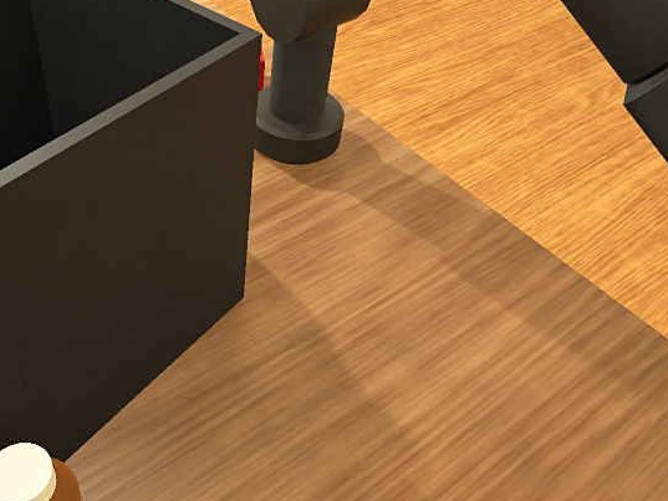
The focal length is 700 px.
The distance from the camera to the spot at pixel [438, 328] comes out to 532 mm.
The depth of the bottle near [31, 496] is 305 mm.
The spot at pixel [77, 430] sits 411 mm from the camera.
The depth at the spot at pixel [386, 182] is 643 mm.
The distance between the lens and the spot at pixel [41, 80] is 499 mm.
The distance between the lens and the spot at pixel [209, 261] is 448 mm.
